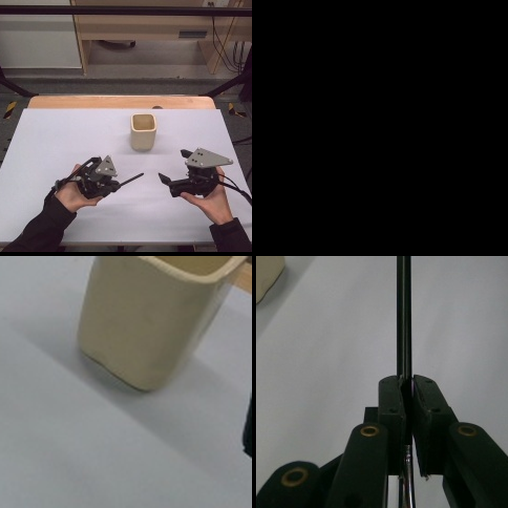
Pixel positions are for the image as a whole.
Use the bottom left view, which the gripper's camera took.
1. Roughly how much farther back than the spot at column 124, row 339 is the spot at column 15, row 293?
2.9 inches
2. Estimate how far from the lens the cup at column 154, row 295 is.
9.7 inches
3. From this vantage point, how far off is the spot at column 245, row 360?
14.5 inches
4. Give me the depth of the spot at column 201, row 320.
10.5 inches
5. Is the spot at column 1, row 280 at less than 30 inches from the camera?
Yes
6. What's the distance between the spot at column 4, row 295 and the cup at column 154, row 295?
6.5 inches
